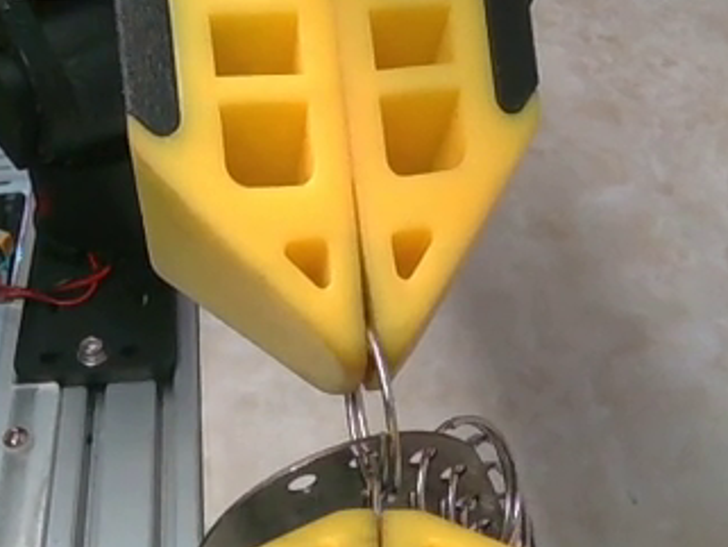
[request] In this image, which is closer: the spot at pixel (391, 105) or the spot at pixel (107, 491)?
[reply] the spot at pixel (391, 105)
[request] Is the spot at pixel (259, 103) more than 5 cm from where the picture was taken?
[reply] yes
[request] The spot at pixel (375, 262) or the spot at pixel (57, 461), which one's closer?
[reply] the spot at pixel (375, 262)
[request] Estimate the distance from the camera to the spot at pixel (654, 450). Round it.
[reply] 39 cm
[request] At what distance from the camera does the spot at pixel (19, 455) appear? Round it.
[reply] 38 cm
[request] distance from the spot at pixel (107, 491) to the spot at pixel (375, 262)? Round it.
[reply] 30 cm
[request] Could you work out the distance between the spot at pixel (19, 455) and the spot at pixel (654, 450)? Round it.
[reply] 27 cm
